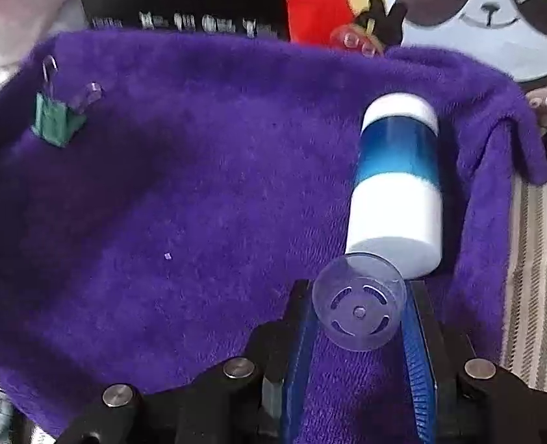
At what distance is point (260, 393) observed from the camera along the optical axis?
0.265 ft

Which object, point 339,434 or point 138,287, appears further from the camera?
point 138,287

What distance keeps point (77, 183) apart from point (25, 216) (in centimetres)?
4.0

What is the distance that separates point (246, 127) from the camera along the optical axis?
0.21 metres

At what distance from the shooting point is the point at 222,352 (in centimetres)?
15.0

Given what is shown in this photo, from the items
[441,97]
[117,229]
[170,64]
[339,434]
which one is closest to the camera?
[339,434]

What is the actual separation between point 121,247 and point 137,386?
2.63 inches

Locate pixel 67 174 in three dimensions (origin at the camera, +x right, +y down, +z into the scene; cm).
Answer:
(-12.6, -2.5, 21.7)

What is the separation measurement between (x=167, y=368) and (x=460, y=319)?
4.43 inches

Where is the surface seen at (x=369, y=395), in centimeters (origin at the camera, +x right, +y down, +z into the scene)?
(3.2, 6.4, 13.2)

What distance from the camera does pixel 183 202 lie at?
192mm

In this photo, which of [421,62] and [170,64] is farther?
[170,64]

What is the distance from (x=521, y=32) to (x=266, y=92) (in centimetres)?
14.1

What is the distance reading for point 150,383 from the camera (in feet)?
0.48

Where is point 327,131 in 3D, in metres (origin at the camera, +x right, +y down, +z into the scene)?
(0.028, -0.047, 0.203)

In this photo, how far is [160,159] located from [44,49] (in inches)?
6.54

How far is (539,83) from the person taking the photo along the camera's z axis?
168mm

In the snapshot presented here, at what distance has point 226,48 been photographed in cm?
21.2

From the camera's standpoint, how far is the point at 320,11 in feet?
0.66

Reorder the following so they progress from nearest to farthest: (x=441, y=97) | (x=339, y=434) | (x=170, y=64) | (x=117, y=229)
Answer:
(x=339, y=434), (x=441, y=97), (x=117, y=229), (x=170, y=64)

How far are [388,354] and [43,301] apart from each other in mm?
162

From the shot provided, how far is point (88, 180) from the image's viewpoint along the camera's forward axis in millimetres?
212

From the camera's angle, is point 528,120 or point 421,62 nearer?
point 528,120
